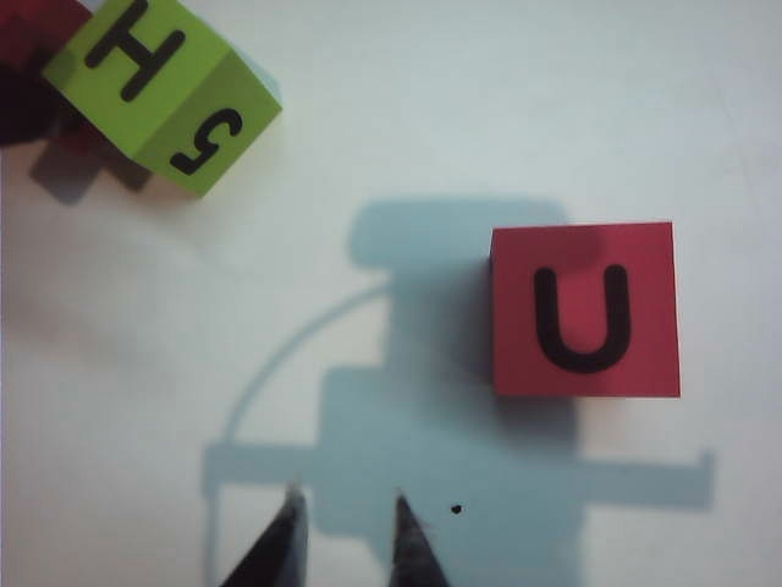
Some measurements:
end effector centering move for the green block near [144, 70]: 8.0 centimeters left, then 4.7 centimeters up
the green block near [144, 70] approach depth from the jaw tips: 13.7 centimeters
jaw tip to the red block near [582, 294] distance: 9.8 centimeters
